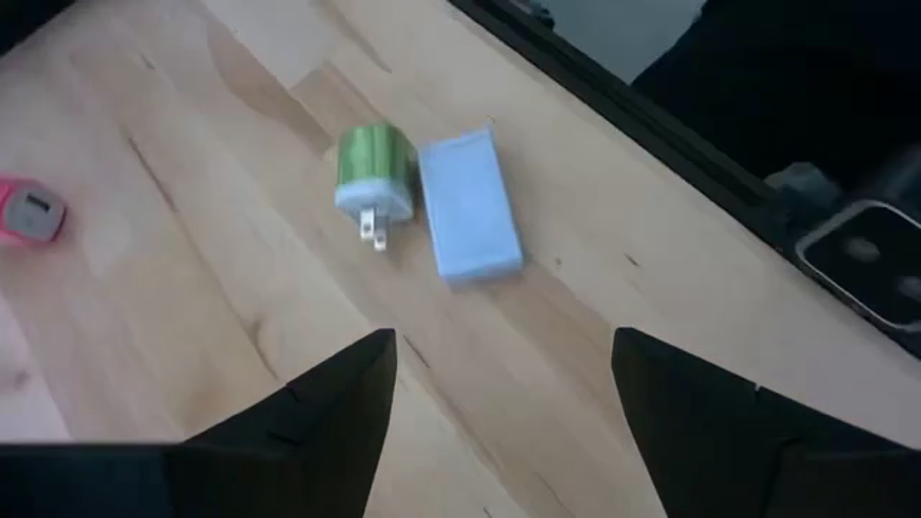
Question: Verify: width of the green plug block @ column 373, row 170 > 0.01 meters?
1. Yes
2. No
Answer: 1.

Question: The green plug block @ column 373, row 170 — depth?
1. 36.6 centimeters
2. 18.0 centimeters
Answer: 2.

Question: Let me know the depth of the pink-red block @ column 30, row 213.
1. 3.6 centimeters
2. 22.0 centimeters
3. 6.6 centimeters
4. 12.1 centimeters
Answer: 2.

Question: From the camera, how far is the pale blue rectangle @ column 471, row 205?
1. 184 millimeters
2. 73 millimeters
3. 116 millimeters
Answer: 1.

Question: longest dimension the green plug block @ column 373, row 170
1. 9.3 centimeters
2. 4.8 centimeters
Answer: 2.

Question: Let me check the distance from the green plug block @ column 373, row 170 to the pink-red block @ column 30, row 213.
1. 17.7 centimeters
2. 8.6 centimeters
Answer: 1.

